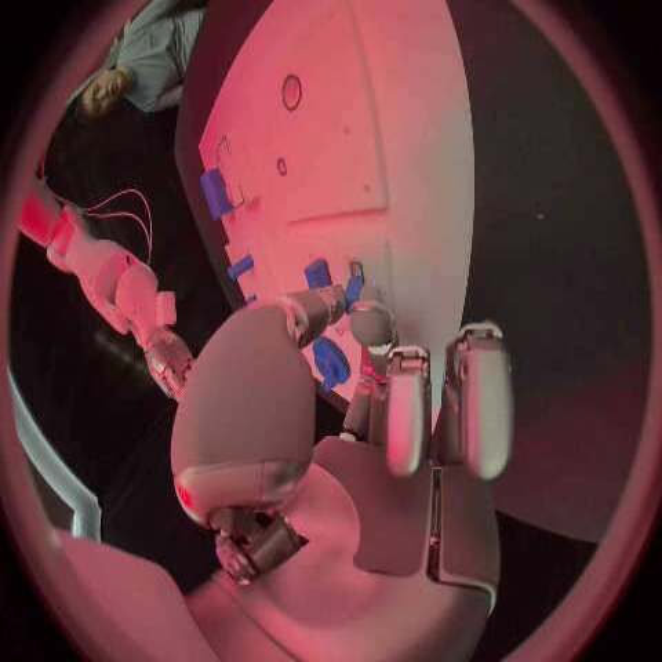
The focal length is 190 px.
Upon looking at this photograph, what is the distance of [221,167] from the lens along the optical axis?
193 millimetres

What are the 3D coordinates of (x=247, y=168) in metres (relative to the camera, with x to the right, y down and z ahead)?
(-0.094, -0.140, 0.161)

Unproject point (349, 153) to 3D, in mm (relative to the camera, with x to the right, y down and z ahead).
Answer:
(10, -87, 95)

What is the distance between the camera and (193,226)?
1.583ft

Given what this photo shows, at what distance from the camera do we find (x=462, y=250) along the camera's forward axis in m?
0.088

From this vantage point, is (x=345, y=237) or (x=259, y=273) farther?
(x=259, y=273)

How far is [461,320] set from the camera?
0.109m

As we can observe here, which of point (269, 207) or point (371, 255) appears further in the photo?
point (269, 207)

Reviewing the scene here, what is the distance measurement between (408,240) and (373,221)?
0.088 ft

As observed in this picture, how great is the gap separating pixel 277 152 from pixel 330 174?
60 millimetres

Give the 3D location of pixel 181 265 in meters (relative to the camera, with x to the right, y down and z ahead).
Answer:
(-0.512, -0.174, 0.489)

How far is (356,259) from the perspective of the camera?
0.450 ft

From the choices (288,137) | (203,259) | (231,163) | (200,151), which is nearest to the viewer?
(288,137)

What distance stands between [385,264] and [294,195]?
0.090 metres

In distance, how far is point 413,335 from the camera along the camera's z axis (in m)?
0.143

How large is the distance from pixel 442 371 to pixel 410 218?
0.328 feet

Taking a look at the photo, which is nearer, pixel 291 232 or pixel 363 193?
pixel 363 193

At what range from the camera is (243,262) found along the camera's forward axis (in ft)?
0.778

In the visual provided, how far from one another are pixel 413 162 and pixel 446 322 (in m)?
0.086

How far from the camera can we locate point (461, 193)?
0.074 m

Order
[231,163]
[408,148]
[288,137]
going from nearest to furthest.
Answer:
[408,148] < [288,137] < [231,163]

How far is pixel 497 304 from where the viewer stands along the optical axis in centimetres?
8.7

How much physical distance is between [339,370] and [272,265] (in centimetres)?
14.0
